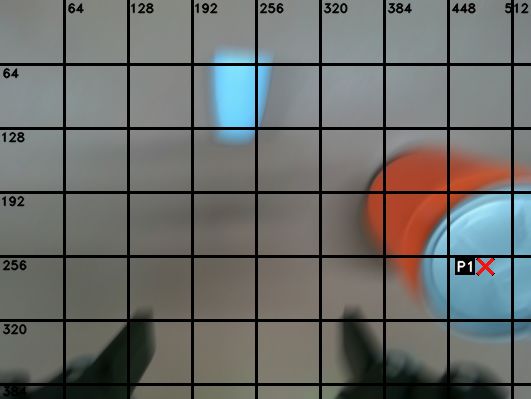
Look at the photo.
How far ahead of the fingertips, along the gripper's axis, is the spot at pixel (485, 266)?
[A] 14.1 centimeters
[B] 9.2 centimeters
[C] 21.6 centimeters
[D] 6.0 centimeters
[A]
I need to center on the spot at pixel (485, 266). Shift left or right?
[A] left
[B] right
[B]
